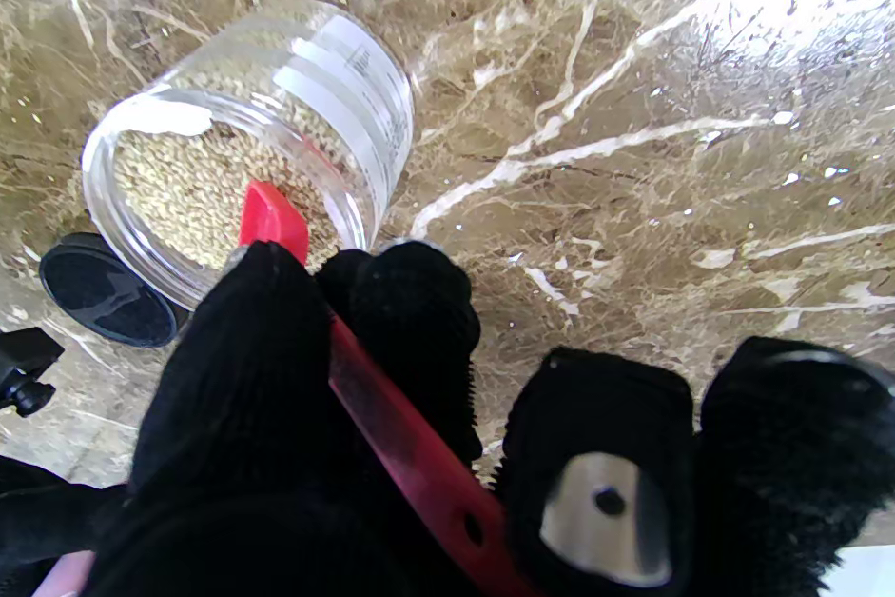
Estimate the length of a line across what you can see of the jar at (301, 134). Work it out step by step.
True size ≈ 12.0 cm
Edge pixels: (122, 260), (399, 66)
Size in the image = √((399 − 122)² + (260 − 66)²) = 338 px
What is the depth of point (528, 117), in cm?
20.5
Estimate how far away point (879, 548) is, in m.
0.412
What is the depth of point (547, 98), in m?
0.198
